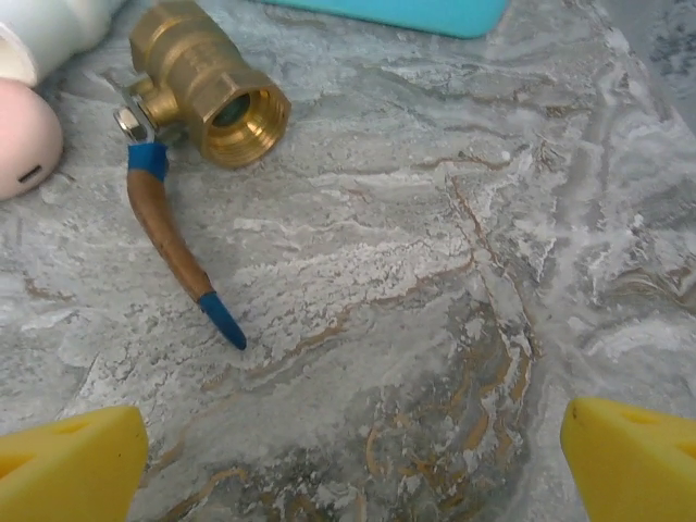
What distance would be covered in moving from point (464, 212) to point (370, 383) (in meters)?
0.081

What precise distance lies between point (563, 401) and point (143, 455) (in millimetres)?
130

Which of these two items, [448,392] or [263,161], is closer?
[448,392]

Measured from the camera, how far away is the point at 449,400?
5.51 inches

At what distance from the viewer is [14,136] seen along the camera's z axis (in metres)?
0.142

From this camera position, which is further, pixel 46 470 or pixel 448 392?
pixel 448 392

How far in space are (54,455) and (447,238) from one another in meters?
0.138

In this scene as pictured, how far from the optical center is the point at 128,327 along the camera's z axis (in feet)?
0.450

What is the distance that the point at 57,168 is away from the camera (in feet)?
0.524

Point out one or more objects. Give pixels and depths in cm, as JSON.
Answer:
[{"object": "brass valve", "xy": [212, 91], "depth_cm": 14.2}]

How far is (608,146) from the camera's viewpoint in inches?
8.04

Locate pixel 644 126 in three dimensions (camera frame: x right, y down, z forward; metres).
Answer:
(0.150, -0.069, 0.214)

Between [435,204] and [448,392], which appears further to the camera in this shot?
[435,204]

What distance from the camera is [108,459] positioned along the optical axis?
8.1 centimetres

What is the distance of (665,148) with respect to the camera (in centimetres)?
20.9

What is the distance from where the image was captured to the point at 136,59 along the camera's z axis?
15.9 cm

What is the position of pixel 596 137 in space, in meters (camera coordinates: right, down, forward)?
(0.121, -0.061, 0.206)
